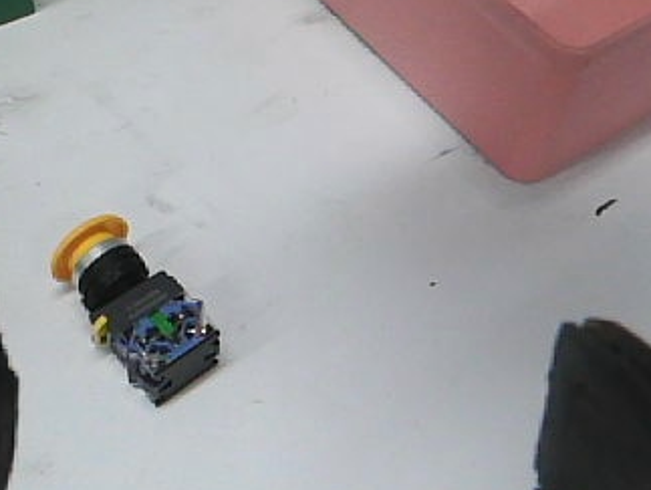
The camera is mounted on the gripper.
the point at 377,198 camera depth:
482 mm
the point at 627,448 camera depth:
98 mm
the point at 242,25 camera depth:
544 mm
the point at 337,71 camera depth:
528 mm
